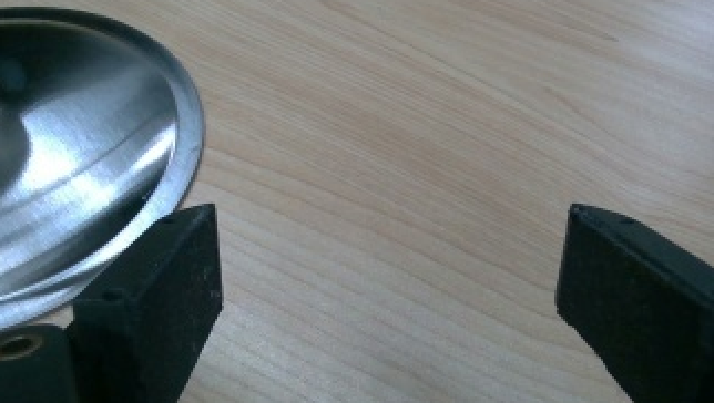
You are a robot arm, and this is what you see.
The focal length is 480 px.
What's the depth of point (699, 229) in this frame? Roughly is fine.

186 mm

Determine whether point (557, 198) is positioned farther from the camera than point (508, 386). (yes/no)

yes

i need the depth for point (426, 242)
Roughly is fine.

169 mm

